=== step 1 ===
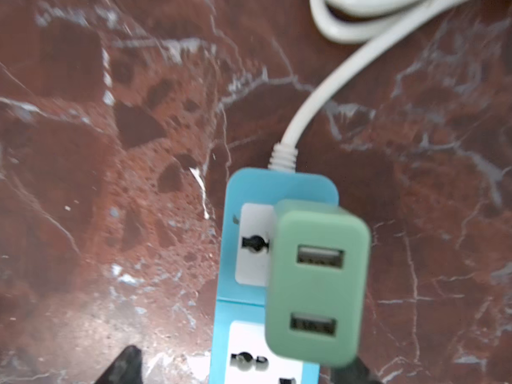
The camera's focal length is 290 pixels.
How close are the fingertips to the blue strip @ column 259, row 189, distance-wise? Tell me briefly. Around 0.063 metres to the blue strip @ column 259, row 189.
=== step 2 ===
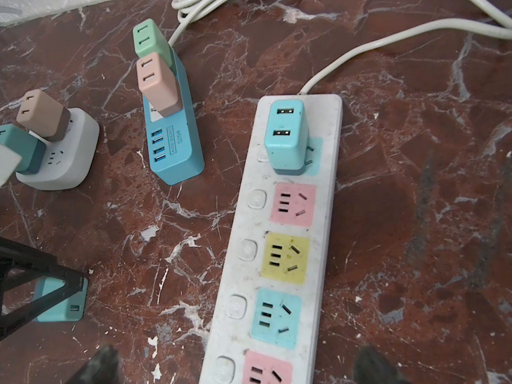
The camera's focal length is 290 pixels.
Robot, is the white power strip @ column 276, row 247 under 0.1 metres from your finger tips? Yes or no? no
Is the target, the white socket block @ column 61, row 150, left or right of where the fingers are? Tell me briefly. Left, no doubt.
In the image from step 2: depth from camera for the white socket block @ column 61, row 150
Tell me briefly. Its depth is about 0.357 metres.
